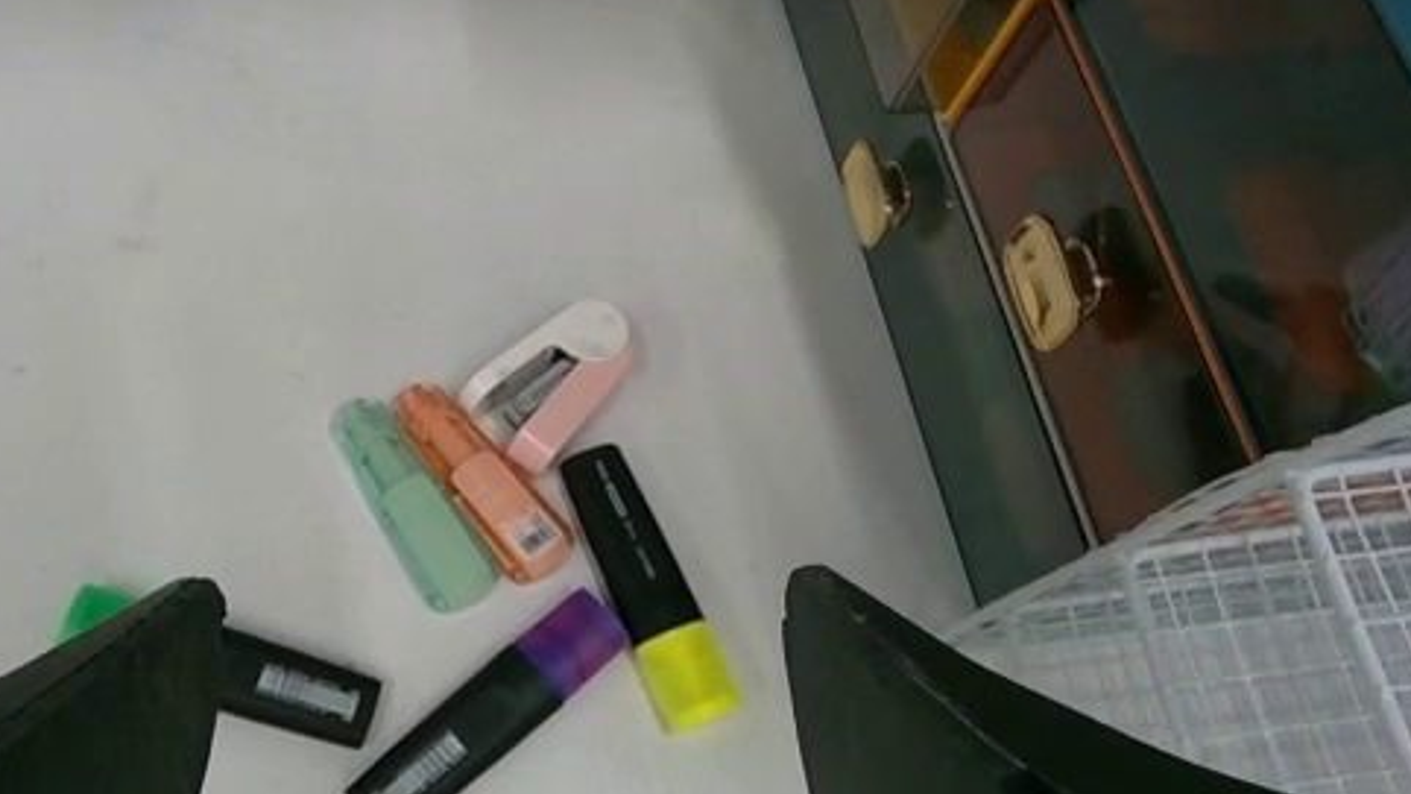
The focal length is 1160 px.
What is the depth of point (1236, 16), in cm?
27.1
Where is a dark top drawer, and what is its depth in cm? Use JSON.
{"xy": [1002, 487], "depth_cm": 39.2}
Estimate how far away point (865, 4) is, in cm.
44.5
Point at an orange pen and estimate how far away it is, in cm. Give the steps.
Position in the image: (528, 537)
Edges: (398, 397), (554, 567)
Span in the image = √((554 - 398)² + (567 - 397)²) = 231 px
True span ≈ 8.5 cm
Depth = focal length · true span / span in the image = 1160 · 8.5 / 231 = 42.7 cm
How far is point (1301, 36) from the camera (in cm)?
25.4
